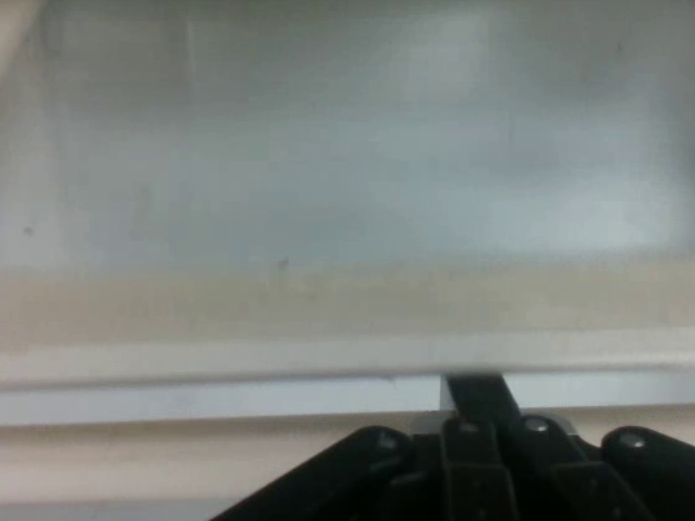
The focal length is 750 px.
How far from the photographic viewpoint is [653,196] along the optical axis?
0.343 meters

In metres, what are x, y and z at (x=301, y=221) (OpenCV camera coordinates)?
(-0.021, -0.018, 0.348)

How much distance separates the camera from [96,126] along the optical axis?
1.185ft

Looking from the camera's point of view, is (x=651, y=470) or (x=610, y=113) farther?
(x=610, y=113)

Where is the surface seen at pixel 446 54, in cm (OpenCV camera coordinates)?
(4.7, -9.8, 36.1)

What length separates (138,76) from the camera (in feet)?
1.200

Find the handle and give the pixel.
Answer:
(200, 364)

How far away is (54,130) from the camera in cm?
36.1

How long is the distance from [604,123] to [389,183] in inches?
4.06

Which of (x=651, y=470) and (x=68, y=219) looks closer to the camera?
(x=651, y=470)

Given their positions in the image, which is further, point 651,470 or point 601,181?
point 601,181

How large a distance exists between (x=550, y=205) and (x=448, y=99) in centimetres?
6.9

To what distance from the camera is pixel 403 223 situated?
0.346m

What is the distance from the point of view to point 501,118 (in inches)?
13.95

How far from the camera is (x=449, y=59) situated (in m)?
0.361

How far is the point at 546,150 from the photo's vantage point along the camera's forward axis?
0.350 metres

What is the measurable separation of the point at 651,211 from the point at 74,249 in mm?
262

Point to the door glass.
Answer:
[361, 125]

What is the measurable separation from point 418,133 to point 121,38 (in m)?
0.151
